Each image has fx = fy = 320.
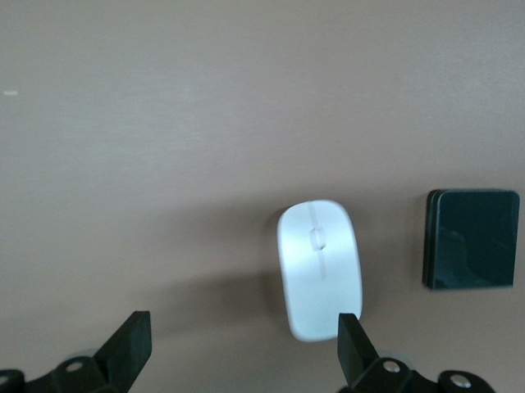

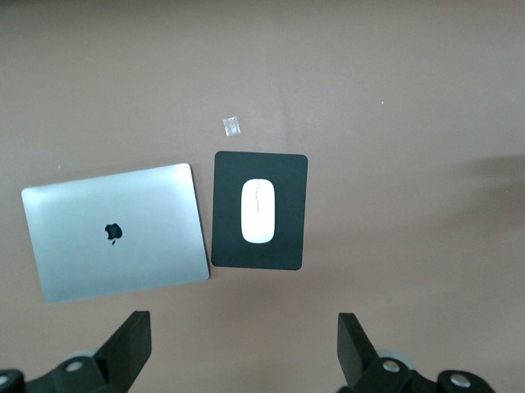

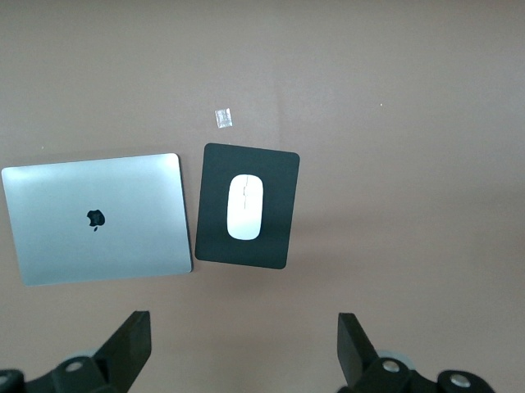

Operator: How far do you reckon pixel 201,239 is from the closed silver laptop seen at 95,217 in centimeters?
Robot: 18.5 cm
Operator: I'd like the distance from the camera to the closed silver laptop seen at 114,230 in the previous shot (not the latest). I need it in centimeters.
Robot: 55.9 cm
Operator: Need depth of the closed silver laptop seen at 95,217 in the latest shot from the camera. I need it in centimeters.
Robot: 54.5 cm
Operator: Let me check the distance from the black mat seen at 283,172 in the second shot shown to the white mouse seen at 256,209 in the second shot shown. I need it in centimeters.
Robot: 8.1 cm
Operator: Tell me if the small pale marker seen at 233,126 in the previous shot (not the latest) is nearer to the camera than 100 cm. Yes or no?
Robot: yes
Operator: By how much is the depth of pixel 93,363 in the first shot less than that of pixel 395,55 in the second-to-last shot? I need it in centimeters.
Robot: 42.8 cm
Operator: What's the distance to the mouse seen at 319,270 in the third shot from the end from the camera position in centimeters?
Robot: 22.4 cm
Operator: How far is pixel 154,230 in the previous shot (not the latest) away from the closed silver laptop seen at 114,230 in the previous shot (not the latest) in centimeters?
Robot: 7.0 cm
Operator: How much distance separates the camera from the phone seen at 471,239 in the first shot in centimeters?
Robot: 25.2 cm
